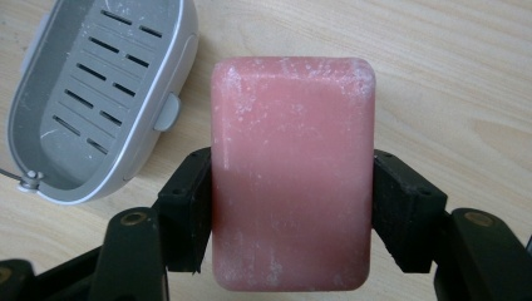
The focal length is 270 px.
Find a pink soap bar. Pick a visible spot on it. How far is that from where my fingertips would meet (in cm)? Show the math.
Where the fingertips would meet: at (286, 171), depth ≈ 11.2 cm
Pink soap bar: at (294, 103), depth ≈ 7.5 cm
Forward = object depth − fingertip depth = 7.5 − 11.2 = -3.7 cm
Right of the fingertips ≈ -0.1 cm
Down from the fingertips ≈ -2.1 cm
Distance = √(forward² + right² + down²) = √((-3.7)² + (-0.1)² + (-2.1)²) = 4.3 cm
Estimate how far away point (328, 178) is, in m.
0.077
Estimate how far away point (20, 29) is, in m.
0.185
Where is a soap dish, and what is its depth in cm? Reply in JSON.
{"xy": [106, 69], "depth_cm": 14.8}
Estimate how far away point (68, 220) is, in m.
0.186
